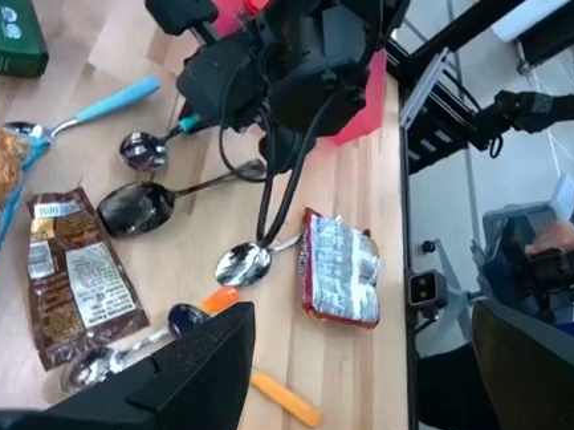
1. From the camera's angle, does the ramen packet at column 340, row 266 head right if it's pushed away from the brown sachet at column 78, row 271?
yes
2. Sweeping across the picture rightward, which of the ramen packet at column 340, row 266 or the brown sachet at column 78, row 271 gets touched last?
the ramen packet
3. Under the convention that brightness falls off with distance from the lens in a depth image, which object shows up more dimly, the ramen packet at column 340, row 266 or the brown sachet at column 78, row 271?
the ramen packet
